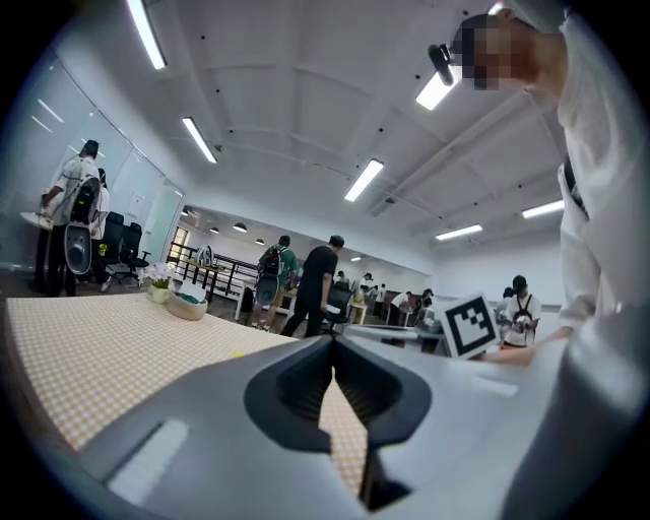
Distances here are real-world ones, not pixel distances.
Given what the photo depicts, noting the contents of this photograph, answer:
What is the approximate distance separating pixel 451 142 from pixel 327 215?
3.105m

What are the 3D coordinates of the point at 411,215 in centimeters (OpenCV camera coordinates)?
(241.8, -122.9, 400.5)

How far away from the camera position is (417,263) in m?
4.517

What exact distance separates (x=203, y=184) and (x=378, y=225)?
5156 millimetres

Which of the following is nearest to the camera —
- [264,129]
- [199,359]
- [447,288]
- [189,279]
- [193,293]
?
[199,359]

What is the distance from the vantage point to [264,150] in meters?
2.221

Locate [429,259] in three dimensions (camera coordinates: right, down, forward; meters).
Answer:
(3.449, 0.034, 4.668)

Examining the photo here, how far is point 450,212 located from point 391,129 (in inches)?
100.51

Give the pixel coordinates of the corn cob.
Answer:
[239, 353]

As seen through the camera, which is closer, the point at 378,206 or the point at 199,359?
the point at 199,359

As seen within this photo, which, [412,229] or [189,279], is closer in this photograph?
[189,279]

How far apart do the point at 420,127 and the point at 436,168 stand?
790 millimetres

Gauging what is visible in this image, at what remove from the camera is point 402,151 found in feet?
7.543

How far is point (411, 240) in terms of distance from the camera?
4.587 metres

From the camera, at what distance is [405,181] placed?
2729 millimetres

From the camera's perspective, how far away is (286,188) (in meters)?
3.827

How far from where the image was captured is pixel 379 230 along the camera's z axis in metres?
4.339

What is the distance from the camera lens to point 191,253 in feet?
10.324
